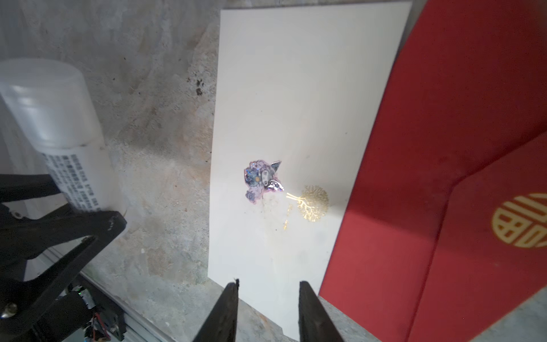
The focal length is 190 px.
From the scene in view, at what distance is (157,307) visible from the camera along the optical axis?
0.920 ft

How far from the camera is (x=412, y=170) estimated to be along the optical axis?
10.4cm

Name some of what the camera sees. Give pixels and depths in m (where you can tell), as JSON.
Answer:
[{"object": "round gold character emblem", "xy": [520, 220]}, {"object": "gold tree", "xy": [313, 202], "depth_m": 0.132}, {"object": "glittery cartoon sticker", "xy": [262, 180], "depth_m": 0.147}]

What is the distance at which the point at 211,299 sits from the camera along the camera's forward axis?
21.9 cm

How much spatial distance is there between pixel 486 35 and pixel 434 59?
0.017 m

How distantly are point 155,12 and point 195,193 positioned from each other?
0.144 metres

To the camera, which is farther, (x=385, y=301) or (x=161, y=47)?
(x=161, y=47)

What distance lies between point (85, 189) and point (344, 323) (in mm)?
192

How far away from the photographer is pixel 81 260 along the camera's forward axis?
114mm

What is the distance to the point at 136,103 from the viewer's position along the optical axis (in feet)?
0.629

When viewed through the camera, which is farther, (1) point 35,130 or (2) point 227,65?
(2) point 227,65

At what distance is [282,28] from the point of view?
0.117 metres

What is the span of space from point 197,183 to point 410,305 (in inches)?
7.22

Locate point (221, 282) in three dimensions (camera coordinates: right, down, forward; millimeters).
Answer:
(-44, 95, 200)

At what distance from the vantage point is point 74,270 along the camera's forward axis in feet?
0.374

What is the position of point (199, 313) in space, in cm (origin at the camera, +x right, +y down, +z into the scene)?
(-7.9, 14.9, 23.7)

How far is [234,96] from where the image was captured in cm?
14.2

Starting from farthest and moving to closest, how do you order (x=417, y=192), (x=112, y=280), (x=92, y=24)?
(x=112, y=280), (x=92, y=24), (x=417, y=192)
